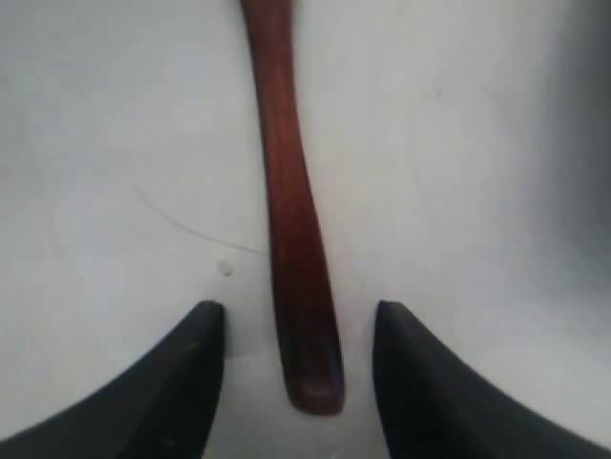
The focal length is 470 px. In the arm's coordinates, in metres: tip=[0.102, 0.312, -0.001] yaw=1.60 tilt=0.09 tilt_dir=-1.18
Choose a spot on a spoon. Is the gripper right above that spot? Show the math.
Spoon: pixel (291, 239)
Where the gripper would land: (302, 335)
Error right in the picture ≈ -0.002 m
Error up in the picture ≈ 0.028 m
Picture right, in the arm's axes = (cos(yaw), sin(yaw)) = (cos(1.60), sin(1.60)) = (-0.029, 1.000)
Picture up, in the arm's axes = (-sin(yaw), cos(yaw)) = (-1.000, -0.029)
Move = error right * picture right + error up * picture up = -0.002 * (-0.029, 1.000) + 0.028 * (-1.000, -0.029) = (-0.028, -0.003) m
New position = tip + move = (0.102, 0.312) + (-0.028, -0.003) = (0.074, 0.309) m
Length of the move = sqrt((-0.028)^2 + (-0.003)^2) = 0.028 m
Lined up (within 0.02 m)? 0.028 >= 0.02, so no
